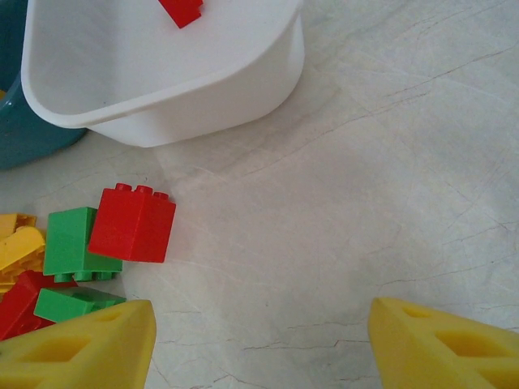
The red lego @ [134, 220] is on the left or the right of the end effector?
left

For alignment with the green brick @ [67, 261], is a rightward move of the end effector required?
No

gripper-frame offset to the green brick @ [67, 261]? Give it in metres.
0.112 left, then 0.044 down, then 0.080 forward

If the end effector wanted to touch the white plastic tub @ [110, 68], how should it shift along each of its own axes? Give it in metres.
0.111 left, then 0.053 up, then 0.187 forward

